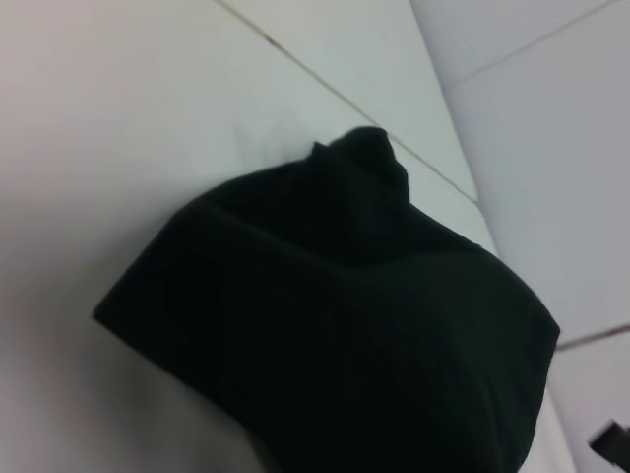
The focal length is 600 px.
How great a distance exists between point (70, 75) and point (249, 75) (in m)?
0.136

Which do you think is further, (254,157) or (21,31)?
(254,157)

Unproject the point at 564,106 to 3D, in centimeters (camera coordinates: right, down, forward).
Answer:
(30.4, -15.8, 71.8)

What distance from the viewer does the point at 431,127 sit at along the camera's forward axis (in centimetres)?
68.0

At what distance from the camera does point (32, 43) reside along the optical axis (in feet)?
0.660

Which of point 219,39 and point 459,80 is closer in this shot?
point 219,39

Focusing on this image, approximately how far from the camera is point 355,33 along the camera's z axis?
55.2 cm

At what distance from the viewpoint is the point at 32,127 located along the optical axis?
0.615 ft

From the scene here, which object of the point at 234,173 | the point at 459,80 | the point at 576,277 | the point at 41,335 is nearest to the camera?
the point at 41,335

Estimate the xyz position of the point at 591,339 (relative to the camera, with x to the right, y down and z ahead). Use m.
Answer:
(0.309, 0.109, 0.662)

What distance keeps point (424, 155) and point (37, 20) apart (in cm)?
45.1

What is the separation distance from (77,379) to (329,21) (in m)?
0.406

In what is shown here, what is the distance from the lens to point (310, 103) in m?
0.397

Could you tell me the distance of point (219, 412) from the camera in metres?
0.209

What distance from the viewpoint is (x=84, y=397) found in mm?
167

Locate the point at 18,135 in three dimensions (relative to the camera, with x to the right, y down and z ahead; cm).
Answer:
(-8.7, -3.1, 18.1)

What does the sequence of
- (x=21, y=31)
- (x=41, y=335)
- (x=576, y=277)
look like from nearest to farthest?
(x=41, y=335), (x=21, y=31), (x=576, y=277)

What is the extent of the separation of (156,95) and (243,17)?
130 millimetres

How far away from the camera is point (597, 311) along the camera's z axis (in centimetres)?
66.3

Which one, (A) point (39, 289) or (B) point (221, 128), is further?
(B) point (221, 128)

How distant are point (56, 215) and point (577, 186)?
64.5cm

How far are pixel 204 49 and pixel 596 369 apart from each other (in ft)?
1.836

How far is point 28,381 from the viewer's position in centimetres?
15.4
